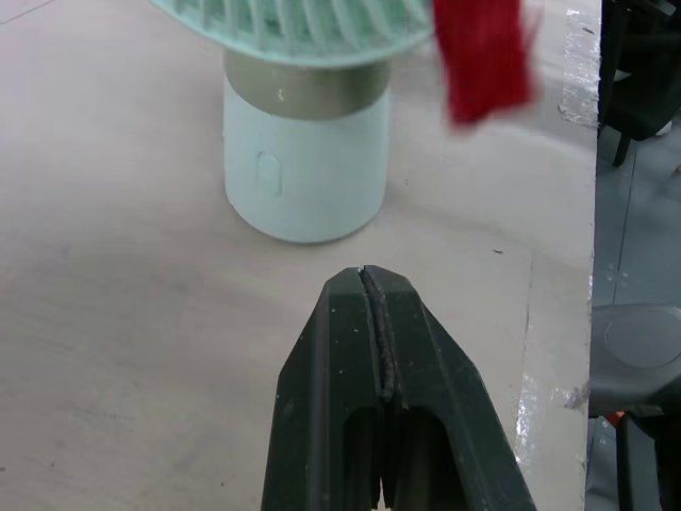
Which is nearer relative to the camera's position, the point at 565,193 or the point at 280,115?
the point at 280,115

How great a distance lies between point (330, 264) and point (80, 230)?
0.107 metres

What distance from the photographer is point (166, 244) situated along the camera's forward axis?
178 millimetres

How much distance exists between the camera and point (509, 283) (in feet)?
0.629

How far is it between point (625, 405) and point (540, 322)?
8.32 inches

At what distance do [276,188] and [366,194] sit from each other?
4.1 centimetres

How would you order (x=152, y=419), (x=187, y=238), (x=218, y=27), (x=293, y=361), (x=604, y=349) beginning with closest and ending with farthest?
1. (x=293, y=361)
2. (x=218, y=27)
3. (x=152, y=419)
4. (x=187, y=238)
5. (x=604, y=349)

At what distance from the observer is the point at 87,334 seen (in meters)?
0.151

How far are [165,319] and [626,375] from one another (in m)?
0.330

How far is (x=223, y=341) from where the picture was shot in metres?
0.155

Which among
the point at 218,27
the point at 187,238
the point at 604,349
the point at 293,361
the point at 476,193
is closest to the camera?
the point at 293,361

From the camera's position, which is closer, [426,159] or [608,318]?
[426,159]

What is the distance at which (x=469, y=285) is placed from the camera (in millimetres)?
188

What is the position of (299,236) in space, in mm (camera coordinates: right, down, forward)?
(-18, -8, 185)

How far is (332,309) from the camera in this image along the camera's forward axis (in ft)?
0.233

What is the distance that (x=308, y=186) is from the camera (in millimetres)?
169

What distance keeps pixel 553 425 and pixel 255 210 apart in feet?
0.477

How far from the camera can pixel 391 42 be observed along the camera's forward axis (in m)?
0.103

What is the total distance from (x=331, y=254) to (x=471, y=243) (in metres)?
0.069

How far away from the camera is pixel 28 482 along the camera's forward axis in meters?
0.123

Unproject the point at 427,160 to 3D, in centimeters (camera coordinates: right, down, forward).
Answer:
(4.8, -5.3, 23.5)

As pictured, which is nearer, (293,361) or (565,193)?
(293,361)

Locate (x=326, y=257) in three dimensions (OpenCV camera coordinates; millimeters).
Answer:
(-7, 1, 185)
